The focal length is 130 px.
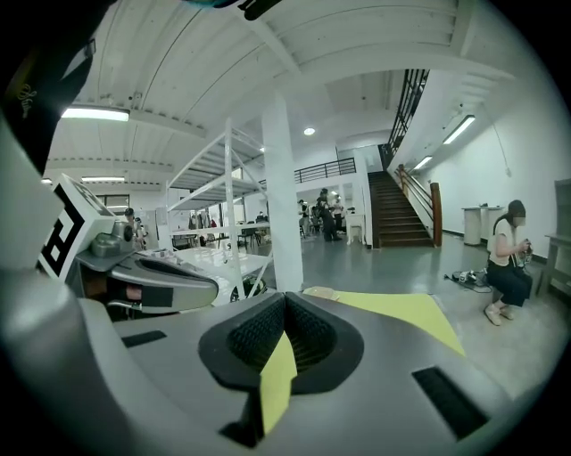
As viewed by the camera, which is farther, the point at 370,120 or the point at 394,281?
the point at 370,120

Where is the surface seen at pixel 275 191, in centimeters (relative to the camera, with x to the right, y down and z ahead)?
(-9.8, -35.1, 135.5)

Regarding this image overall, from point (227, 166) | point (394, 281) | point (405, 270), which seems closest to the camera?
point (227, 166)

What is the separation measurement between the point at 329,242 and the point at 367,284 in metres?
2.486

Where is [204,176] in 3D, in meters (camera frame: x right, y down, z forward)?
(-1.274, -0.789, 1.902)

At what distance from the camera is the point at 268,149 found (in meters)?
1.346

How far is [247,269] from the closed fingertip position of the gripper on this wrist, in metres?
1.240

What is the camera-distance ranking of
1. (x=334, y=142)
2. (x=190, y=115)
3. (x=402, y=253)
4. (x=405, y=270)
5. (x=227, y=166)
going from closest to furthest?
(x=227, y=166) < (x=405, y=270) < (x=190, y=115) < (x=402, y=253) < (x=334, y=142)

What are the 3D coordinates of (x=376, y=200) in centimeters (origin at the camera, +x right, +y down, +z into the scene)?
(195.5, -54.0, 252.7)

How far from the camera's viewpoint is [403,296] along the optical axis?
464mm

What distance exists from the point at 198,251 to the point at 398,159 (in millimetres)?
6134

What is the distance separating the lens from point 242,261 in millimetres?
1518

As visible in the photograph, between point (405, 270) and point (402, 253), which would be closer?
point (405, 270)

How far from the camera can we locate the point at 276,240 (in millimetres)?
1385

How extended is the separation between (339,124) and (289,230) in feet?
21.989

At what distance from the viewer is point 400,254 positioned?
196.1cm

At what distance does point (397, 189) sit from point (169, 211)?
21.083 ft

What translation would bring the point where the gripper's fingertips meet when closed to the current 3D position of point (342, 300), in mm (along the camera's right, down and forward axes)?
(274, 295, 451)

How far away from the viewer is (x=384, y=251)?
226.5cm

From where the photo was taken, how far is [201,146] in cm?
235.6

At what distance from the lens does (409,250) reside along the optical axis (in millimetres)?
2009

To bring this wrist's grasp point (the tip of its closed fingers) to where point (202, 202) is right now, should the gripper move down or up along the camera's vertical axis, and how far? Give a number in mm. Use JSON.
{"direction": "up", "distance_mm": 418}

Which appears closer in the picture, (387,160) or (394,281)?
(394,281)

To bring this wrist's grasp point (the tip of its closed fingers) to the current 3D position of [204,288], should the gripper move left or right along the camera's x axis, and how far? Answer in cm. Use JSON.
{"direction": "left", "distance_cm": 7.3}

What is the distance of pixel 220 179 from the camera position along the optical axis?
1.065 meters

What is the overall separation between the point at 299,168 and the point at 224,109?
6180mm

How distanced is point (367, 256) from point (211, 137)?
11.944 feet
